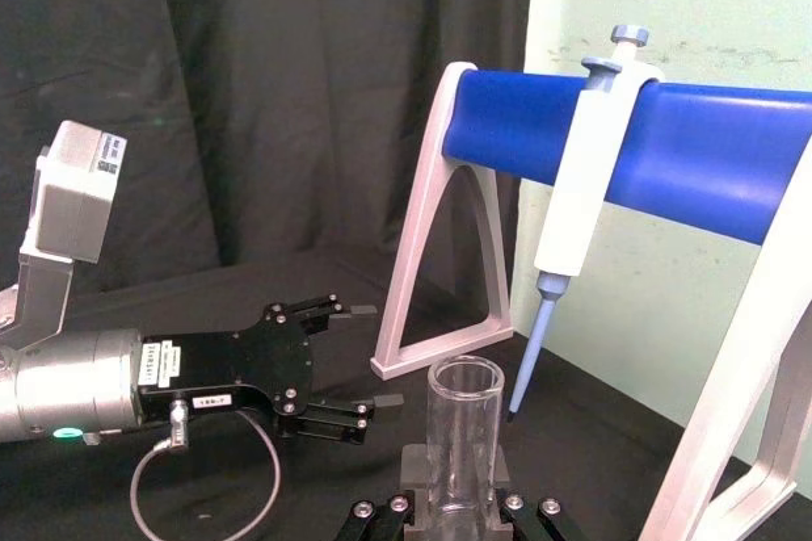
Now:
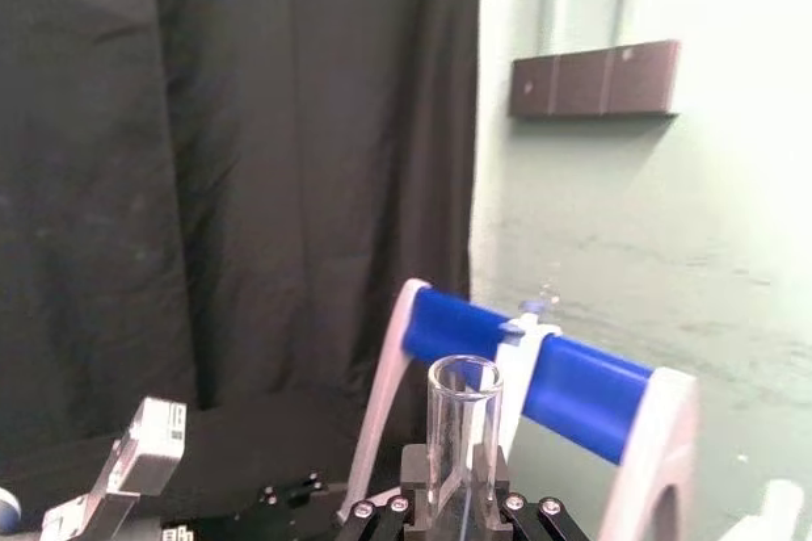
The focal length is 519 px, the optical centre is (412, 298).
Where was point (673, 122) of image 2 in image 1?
out of view
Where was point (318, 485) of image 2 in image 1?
[338, 306]
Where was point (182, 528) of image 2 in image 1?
[168, 343]
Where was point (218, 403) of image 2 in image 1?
[241, 262]
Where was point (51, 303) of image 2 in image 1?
[36, 131]
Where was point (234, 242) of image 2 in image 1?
[243, 65]
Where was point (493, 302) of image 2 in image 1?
hidden
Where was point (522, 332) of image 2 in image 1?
[617, 69]
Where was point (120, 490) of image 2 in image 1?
[39, 249]
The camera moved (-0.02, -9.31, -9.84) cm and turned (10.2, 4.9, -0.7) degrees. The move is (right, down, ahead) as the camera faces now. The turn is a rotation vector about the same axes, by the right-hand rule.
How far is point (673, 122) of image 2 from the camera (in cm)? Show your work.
Match in image 1: out of view, so can't triangulate
Depth: about 67.0 cm
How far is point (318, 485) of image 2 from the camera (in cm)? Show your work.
Match in image 1: (338, 306)
Lens distortion: small
Without the rotation = (338, 306) rotated by (-10.2, -4.9, 0.7) degrees = (289, 399)
Disparity in y = 399 - 485 = -86 px
Pixels from centre = 399 - 298 = 101 px
Depth = (focal length * move down - pixels from centre * move ahead) / disparity = (519 * (-9.31) - 101 * (-9.84)) / (-86) = (-4831.89 - (-993.84)) / (-86) = -3838.05 / (-86) = 44.6 cm
